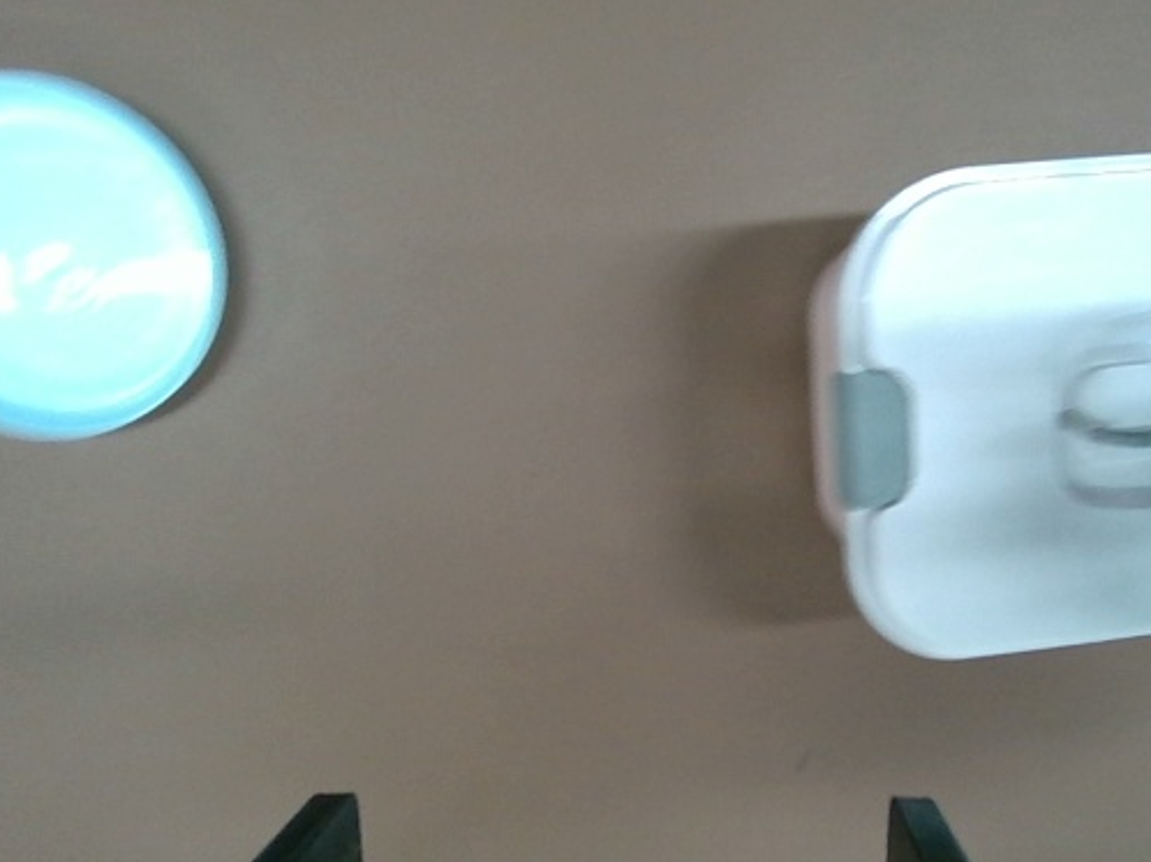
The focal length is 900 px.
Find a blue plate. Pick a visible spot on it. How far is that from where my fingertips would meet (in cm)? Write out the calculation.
Where the fingertips would meet: pixel (623, 845), depth ~ 16.4 cm
Blue plate: pixel (79, 248), depth ~ 48.4 cm
Ahead = object depth - fingertip depth = 48.4 - 16.4 = 32.0 cm
Right of the fingertips ~ -31.7 cm
Down from the fingertips ~ -20.3 cm
Total distance = sqrt(ahead**2 + right**2 + down**2) = sqrt(32.0**2 + (-31.7)**2 + (-20.3)**2) = 49.4 cm
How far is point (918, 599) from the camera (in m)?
0.442
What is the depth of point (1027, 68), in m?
0.543
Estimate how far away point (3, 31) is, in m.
0.464
